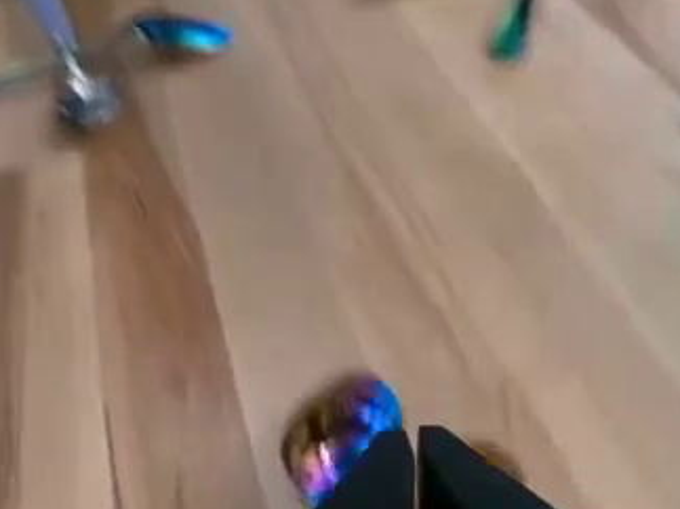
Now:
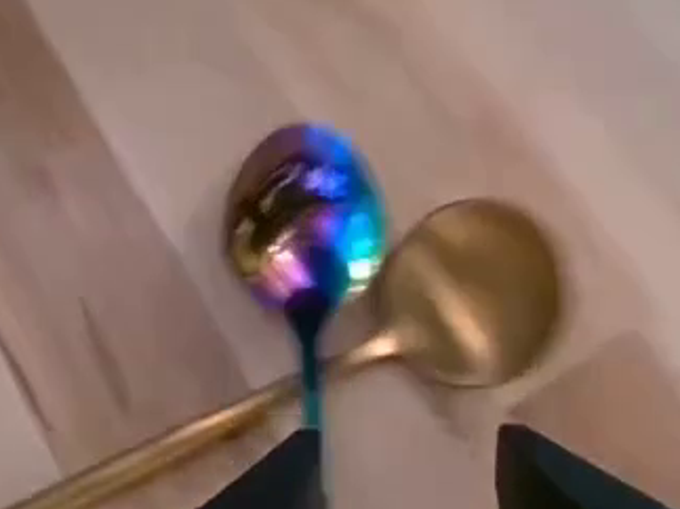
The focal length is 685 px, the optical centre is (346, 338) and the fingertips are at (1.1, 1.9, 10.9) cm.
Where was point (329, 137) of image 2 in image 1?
[377, 382]
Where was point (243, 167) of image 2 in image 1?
[314, 395]
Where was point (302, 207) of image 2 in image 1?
[349, 428]
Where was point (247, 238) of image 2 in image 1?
[303, 441]
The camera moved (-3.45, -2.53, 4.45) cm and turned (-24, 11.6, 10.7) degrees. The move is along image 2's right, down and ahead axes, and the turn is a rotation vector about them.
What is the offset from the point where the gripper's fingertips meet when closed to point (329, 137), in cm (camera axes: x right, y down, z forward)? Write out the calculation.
Same point in image 1: (377, 382)
Lens distortion: small
With the camera's turn undone = (377, 382) rotated by (24, -11.6, -10.7) degrees = (213, 90)
Parallax in x = 213 - 329 = -116 px
Pixels from centre = 213 - 346 = -133 px
Depth = (focal length × move right - pixels from centre × move ahead) / parallax = (685 × (-3.45) - (-133) × 4.45) / (-116) = (-2363.25 - (-591.85)) / (-116) = -1771.4 / (-116) = 15.3 cm
Right of the camera = (x - centre x) × depth / focal length = (329 - 346) × 15.3 / 685 = -0.4 cm
Down from the camera = (y - centre y) × depth / focal length = (137 - 338) × 15.3 / 685 = -4.5 cm
From the fingertips = (right, down, depth) - fingertips = (-0.4, -4.5, 15.3) - (1.1, 1.9, 10.9) = (-1.5, -6.4, 4.4) cm
Would the fingertips close on that exact spot? no
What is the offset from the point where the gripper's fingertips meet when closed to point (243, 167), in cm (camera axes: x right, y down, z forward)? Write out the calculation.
Same point in image 1: (314, 395)
Lens distortion: small
With the camera's turn undone = (314, 395) rotated by (24, -11.6, -10.7) degrees = (148, 116)
Parallax in x = 148 - 243 = -95 px
Pixels from centre = 148 - 346 = -198 px
Depth = (focal length × move right - pixels from centre × move ahead) / parallax = (685 × (-3.45) - (-198) × 4.45) / (-95) = (-2363.25 - (-881.1)) / (-95) = -1482.15 / (-95) = 15.6 cm
Right of the camera = (x - centre x) × depth / focal length = (243 - 346) × 15.6 / 685 = -2.3 cm
Down from the camera = (y - centre y) × depth / focal length = (167 - 338) × 15.6 / 685 = -3.9 cm
From the fingertips = (right, down, depth) - fingertips = (-2.3, -3.9, 15.6) - (1.1, 1.9, 10.9) = (-3.4, -5.8, 4.7) cm
Would the fingertips close on that exact spot? no
